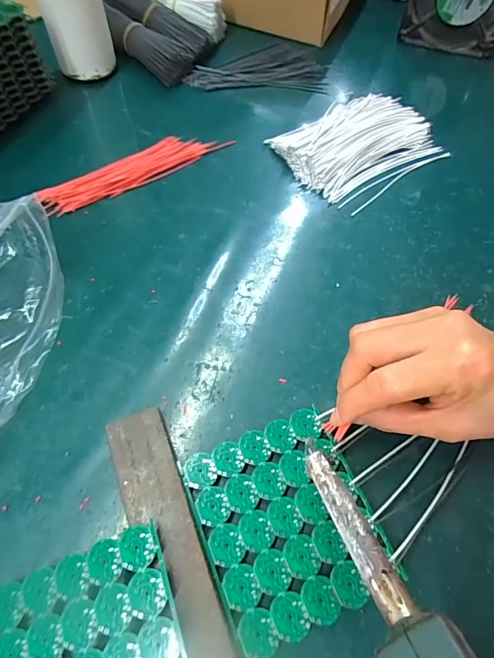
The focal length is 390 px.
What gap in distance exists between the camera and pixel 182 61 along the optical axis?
454 millimetres

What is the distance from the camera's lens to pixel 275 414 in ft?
0.88

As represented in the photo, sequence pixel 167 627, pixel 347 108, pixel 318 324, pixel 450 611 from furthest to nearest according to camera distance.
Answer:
1. pixel 347 108
2. pixel 318 324
3. pixel 450 611
4. pixel 167 627

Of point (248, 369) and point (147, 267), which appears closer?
point (248, 369)

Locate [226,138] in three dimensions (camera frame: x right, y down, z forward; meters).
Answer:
(-0.022, -0.201, 0.412)

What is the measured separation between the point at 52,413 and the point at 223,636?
16.9 centimetres

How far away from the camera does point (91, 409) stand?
26.9cm

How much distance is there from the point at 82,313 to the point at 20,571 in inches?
6.81

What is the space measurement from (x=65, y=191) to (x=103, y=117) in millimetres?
135

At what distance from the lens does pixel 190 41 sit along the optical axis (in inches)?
18.41

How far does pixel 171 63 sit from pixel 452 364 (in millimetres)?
450

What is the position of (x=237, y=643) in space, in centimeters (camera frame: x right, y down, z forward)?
(-0.5, 16.1, 20.0)

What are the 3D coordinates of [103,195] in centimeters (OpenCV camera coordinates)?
(-13.4, -12.6, 36.7)

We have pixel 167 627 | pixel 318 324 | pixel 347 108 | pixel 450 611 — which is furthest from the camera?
pixel 347 108

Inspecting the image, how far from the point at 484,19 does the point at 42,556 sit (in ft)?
2.25

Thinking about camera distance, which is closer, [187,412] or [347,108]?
[187,412]

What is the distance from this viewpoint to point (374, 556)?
0.509ft

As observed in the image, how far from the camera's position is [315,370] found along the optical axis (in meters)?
0.28

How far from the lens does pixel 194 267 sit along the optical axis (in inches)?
13.09

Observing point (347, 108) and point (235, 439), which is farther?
point (347, 108)

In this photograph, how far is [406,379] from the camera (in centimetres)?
20.6

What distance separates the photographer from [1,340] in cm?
28.9

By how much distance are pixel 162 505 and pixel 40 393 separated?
4.71 inches
